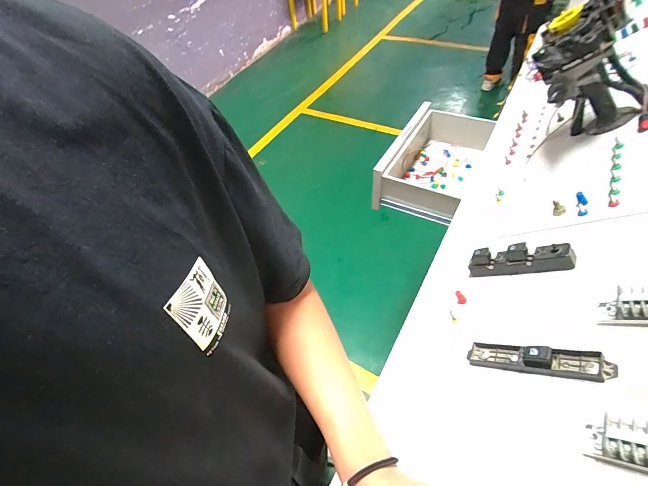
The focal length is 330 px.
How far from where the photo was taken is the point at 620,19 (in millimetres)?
479

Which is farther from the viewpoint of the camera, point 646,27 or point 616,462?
point 646,27

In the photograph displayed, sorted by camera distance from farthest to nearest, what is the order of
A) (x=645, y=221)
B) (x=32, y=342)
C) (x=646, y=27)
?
(x=646, y=27) → (x=645, y=221) → (x=32, y=342)

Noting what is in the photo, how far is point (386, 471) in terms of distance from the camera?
1.030 ft

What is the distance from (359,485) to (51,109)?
0.36 metres

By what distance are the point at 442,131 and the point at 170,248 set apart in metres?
1.11

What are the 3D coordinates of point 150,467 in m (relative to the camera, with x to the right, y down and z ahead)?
(-0.105, 0.136, 0.199)

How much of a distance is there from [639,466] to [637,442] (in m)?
0.02

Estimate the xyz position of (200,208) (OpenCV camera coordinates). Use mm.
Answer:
(-92, -26, 245)

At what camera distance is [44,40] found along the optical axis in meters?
0.18

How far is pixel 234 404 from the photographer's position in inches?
10.34

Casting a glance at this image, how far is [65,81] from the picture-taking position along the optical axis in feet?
0.59

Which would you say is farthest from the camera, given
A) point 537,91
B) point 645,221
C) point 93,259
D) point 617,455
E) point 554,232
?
point 537,91

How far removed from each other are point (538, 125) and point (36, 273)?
0.91 m

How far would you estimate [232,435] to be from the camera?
26.1cm

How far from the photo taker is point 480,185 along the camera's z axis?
1.00m

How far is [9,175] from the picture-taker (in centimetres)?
15.3

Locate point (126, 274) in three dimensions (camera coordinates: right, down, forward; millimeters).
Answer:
(-111, 18, 184)

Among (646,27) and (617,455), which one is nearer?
(617,455)

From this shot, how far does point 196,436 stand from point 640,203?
0.57 meters

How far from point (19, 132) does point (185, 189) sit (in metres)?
0.09

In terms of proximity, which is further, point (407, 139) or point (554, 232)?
point (407, 139)

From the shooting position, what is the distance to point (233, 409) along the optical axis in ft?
0.86
